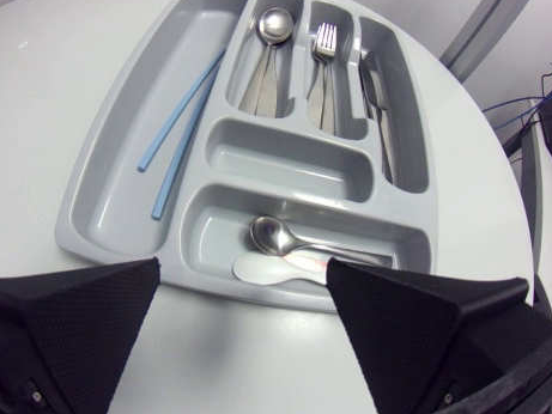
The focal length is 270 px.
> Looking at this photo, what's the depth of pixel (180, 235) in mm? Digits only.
158
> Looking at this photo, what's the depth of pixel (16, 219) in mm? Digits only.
157
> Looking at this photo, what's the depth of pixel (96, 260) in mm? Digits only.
142
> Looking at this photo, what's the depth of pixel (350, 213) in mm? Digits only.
188
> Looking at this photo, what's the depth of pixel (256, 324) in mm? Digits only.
182
